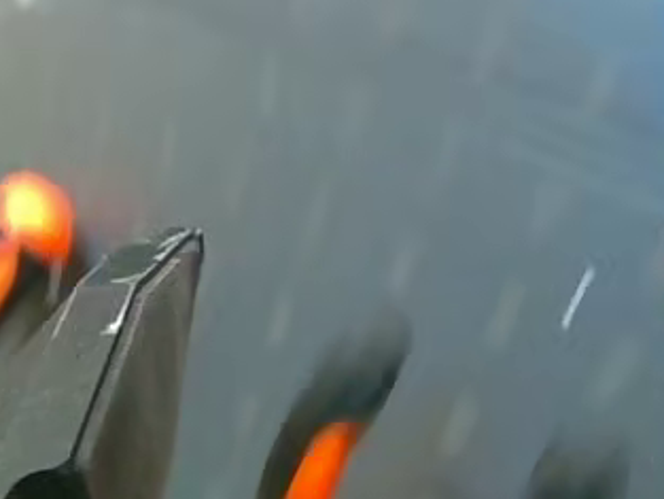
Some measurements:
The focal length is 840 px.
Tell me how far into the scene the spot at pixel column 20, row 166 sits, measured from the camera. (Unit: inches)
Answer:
About 10.1 inches.
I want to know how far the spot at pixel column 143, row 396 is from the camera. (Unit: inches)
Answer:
Close to 3.9 inches.
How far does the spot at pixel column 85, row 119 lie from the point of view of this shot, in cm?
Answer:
24.2 centimeters.
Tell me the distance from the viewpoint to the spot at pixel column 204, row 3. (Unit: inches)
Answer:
The camera is 8.6 inches from the spot at pixel column 204, row 3.
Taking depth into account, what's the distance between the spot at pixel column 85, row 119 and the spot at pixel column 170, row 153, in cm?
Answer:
It's about 3.4 centimeters.
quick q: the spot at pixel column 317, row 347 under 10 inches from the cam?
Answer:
Yes
